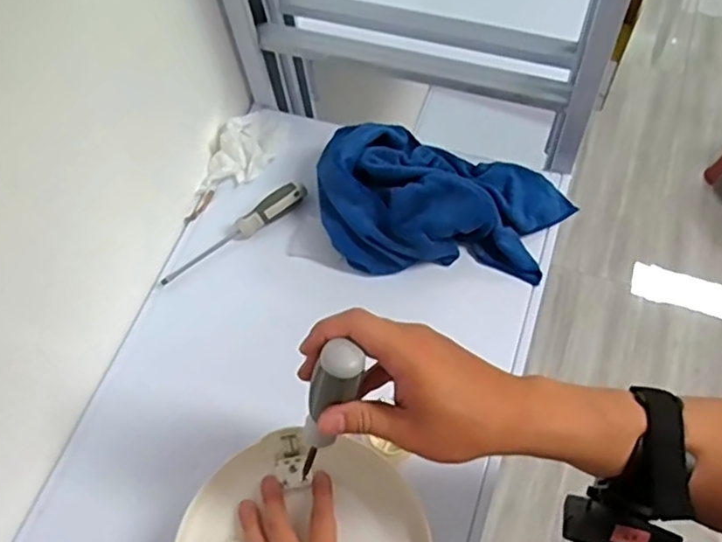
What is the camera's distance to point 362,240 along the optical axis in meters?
0.672

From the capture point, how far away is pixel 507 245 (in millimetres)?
676

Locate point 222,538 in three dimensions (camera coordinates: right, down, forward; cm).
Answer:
(-11.7, 22.7, 53.3)

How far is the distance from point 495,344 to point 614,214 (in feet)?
5.008

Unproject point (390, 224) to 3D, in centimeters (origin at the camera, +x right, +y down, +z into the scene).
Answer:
(3.1, -4.8, 66.1)

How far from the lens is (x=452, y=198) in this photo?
0.657 meters

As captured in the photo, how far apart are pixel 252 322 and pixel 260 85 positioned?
0.997ft

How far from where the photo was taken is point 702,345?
167.9 cm

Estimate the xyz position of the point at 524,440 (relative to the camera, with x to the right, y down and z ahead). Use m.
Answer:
(0.099, 0.102, 0.377)

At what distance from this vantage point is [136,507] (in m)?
0.614

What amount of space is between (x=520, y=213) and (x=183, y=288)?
1.237 feet

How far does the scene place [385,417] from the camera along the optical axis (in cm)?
38.8

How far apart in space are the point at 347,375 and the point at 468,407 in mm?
75

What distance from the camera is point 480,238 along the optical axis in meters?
0.686

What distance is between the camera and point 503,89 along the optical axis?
2.277ft

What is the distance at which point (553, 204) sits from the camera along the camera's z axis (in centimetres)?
70.4

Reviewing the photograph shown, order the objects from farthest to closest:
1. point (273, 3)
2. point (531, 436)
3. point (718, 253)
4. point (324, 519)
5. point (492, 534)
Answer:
point (718, 253) > point (492, 534) > point (273, 3) > point (324, 519) > point (531, 436)

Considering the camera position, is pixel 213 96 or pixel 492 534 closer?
pixel 213 96

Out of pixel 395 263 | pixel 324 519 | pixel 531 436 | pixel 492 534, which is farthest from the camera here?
pixel 492 534

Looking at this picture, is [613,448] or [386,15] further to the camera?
[386,15]

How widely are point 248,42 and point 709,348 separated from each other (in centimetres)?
148.3

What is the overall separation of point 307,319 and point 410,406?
34.5 cm
